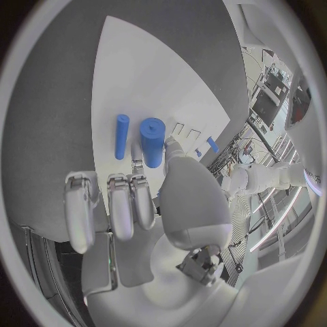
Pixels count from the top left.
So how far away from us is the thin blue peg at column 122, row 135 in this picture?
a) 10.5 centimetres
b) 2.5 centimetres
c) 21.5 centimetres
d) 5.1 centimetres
a) 10.5 centimetres
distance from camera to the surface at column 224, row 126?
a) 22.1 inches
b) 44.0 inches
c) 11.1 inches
c) 11.1 inches
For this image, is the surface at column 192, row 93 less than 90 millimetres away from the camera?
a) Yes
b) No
b) No
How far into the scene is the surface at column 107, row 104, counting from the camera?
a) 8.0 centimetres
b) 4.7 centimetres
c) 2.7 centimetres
a) 8.0 centimetres
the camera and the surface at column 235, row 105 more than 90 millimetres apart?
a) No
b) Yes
b) Yes
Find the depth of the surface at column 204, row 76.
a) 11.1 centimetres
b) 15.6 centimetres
a) 11.1 centimetres
